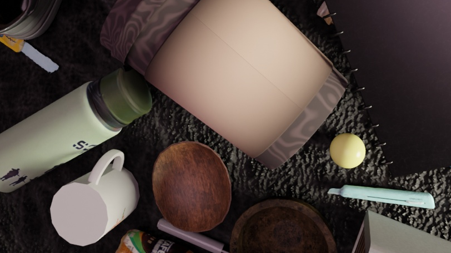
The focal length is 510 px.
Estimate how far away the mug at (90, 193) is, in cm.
63.5
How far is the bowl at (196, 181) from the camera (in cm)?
63.9
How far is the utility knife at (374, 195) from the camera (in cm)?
59.2
